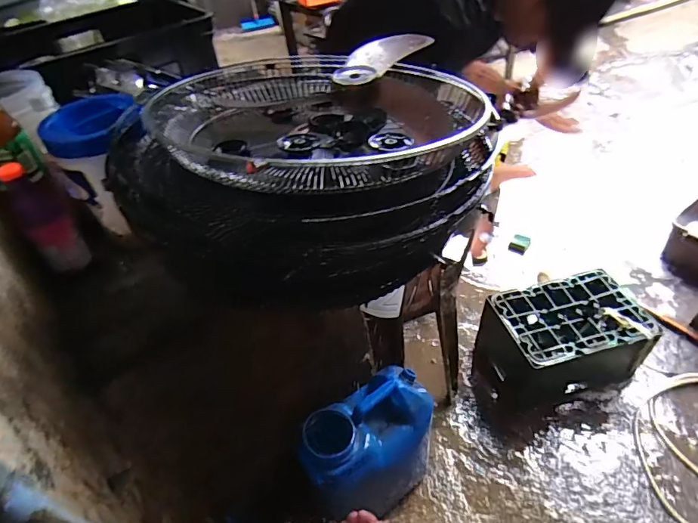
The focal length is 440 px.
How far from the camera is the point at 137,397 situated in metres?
0.703

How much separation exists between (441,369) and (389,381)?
54.5 cm

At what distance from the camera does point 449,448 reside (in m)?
1.303

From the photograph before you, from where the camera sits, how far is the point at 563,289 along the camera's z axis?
1.400 meters

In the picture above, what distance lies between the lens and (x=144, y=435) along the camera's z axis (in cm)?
73.4

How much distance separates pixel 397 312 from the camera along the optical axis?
115.7cm

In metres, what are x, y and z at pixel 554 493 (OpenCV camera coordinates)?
(0.557, 0.629, 1.192)

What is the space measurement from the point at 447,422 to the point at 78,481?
112.7 cm

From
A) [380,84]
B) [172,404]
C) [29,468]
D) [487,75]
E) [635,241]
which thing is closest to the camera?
[29,468]

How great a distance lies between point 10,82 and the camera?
0.742 meters

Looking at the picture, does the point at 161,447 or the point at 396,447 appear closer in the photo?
the point at 161,447

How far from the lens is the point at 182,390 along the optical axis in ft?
2.468

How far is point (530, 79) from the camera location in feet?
4.596

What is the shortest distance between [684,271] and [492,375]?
93.0 centimetres

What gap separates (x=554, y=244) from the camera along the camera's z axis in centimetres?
217.3

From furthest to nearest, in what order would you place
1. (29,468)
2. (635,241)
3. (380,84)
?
(635,241), (380,84), (29,468)

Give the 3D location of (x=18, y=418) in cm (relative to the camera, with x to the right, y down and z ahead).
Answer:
(-29.5, 14.0, 39.2)

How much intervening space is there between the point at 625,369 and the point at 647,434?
19.1 centimetres

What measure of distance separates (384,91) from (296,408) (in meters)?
0.682

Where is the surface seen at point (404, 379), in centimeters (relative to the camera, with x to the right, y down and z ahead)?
(13.1, 27.6, 103.2)

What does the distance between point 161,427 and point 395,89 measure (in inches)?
26.47

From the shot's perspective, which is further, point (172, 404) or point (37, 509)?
point (172, 404)
